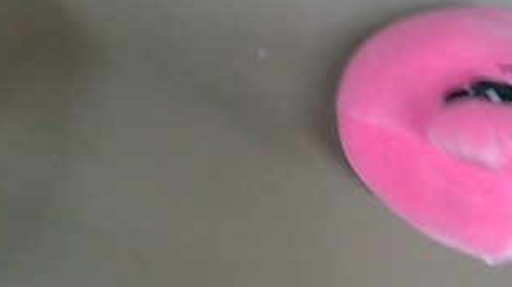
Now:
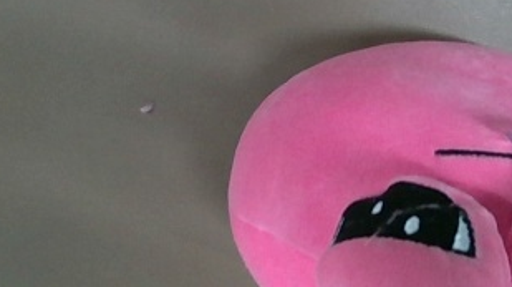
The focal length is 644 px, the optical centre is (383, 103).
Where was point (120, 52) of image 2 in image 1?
[247, 9]
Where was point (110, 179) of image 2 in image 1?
[230, 107]
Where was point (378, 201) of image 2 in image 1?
[466, 84]
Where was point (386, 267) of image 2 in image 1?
[480, 114]
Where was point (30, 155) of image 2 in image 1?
[171, 85]
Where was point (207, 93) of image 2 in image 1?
[311, 44]
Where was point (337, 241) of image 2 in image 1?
[444, 105]
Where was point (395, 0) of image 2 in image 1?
out of view
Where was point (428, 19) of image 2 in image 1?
out of view
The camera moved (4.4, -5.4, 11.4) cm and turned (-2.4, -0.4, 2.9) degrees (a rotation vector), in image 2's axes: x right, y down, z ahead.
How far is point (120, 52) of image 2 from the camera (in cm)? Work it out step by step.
Match in image 1: (247, 9)
Lens distortion: small
Corrected for the turn = (247, 9) rotated by (2.4, 0.4, -2.9) degrees = (245, -12)
Shift in x = 245 − 120 = 125 px
Pixels from centre = 245 − 383 = -138 px
Depth = (focal length × move right − pixels from centre × move ahead) ÷ shift = (644 × 4.4 − (-138) × 11.4) ÷ 125 = (2833.6 − (-1573.2)) ÷ 125 = 4406.8 ÷ 125 = 35.3 cm
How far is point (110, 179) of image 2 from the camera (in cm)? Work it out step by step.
Match in image 1: (230, 107)
Lens distortion: small
Corrected for the turn = (230, 107) rotated by (2.4, 0.4, -2.9) degrees = (234, 88)
Shift in x = 234 − 110 = 124 px
Pixels from centre = 234 − 383 = -149 px
Depth = (focal length × move right − pixels from centre × move ahead) ÷ shift = (644 × 4.4 − (-149) × 11.4) ÷ 124 = (2833.6 − (-1698.6)) ÷ 124 = 4532.2 ÷ 124 = 36.5 cm
